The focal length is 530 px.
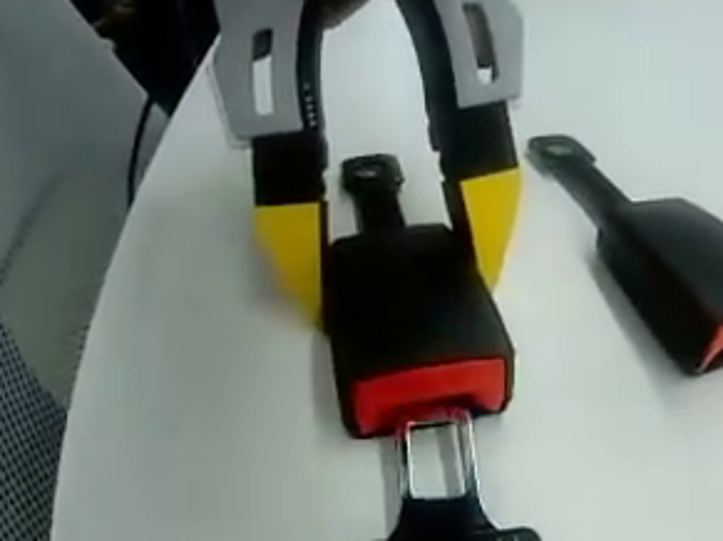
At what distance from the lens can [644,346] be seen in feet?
0.562

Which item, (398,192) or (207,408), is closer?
(207,408)

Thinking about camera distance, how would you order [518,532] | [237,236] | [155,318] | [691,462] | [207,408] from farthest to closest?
1. [237,236]
2. [155,318]
3. [207,408]
4. [691,462]
5. [518,532]

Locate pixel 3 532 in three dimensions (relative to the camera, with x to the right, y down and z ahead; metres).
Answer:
(-0.264, 0.159, 0.278)

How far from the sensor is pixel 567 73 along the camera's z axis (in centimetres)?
36.7

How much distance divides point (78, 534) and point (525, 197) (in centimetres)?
23.3

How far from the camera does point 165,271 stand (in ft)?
0.757

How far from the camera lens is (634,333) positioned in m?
0.176

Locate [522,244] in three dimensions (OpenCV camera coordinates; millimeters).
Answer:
(68, -13, 218)

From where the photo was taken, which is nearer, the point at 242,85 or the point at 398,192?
the point at 242,85

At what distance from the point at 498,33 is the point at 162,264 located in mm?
171

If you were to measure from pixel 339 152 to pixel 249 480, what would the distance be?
7.53 inches

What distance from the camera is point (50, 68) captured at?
0.971 ft

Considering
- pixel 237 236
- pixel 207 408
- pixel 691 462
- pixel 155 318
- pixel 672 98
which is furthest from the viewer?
pixel 672 98

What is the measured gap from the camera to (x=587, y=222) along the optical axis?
227mm

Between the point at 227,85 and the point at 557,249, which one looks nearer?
the point at 227,85

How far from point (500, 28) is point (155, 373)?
168 mm

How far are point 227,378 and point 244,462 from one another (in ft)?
0.116

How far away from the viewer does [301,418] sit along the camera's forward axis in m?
0.164

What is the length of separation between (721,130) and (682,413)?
0.872 feet

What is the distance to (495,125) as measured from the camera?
16.5cm

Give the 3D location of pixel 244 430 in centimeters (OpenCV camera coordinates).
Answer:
(-3.9, 5.0, 16.3)

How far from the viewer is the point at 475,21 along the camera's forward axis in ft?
0.505
